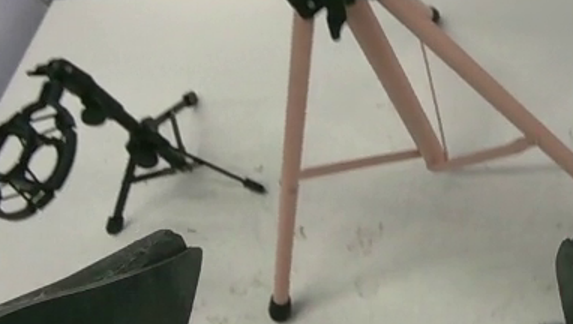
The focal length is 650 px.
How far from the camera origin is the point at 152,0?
92.3cm

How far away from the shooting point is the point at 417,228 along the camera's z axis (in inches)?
22.52

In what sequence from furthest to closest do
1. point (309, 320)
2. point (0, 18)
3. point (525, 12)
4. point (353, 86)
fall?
point (0, 18)
point (353, 86)
point (525, 12)
point (309, 320)

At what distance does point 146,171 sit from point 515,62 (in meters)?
0.414

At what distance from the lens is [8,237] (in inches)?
31.85

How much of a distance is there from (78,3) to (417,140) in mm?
659

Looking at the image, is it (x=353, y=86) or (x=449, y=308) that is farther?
(x=353, y=86)

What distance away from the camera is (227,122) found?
0.745 meters

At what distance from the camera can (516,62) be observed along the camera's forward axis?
23.95 inches

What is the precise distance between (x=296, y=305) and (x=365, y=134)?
0.594 ft

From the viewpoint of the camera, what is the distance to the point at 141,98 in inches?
32.65

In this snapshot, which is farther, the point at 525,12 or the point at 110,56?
the point at 110,56

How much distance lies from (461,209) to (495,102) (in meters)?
0.178

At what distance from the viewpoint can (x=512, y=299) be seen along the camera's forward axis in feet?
1.645

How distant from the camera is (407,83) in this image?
1.532 ft

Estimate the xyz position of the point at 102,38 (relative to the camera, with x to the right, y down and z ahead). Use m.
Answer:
(-0.244, -0.168, 0.930)

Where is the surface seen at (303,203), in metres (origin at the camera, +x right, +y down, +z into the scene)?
(0.019, 0.040, 0.642)

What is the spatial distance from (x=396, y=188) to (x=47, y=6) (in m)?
0.703

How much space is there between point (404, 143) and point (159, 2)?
0.454 metres

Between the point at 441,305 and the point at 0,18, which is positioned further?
the point at 0,18

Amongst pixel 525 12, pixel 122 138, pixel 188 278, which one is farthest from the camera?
pixel 122 138

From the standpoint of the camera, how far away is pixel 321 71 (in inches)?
28.26

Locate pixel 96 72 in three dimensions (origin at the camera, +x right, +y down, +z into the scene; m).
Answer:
(-0.243, -0.117, 0.896)
